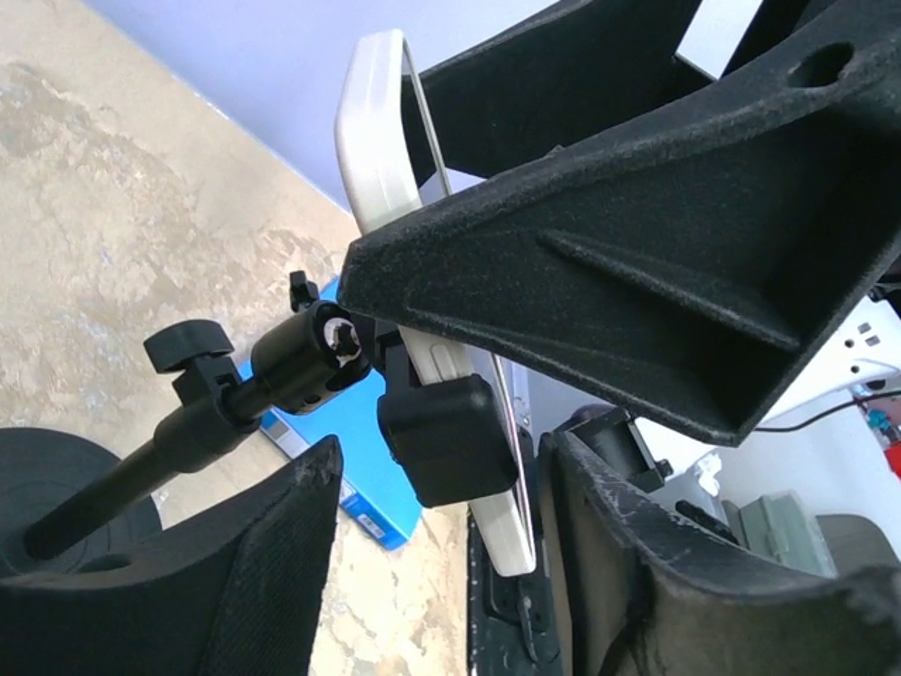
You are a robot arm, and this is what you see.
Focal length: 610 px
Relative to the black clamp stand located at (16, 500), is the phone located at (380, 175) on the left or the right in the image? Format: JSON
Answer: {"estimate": "right"}
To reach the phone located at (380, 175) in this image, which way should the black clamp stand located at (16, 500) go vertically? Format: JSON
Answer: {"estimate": "up"}
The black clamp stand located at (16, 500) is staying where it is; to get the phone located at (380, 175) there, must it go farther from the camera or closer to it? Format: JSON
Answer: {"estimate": "farther"}
